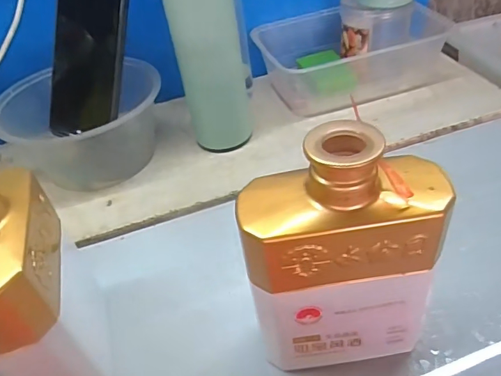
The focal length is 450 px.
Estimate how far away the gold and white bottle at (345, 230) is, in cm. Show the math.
Edges: (345, 119), (345, 363)
True size ≈ 14.5 cm
Apparent size = 363 - 119 = 244 px
Depth = focal length × true size / apparent size = 450 × 14.5 / 244 = 26.7 cm
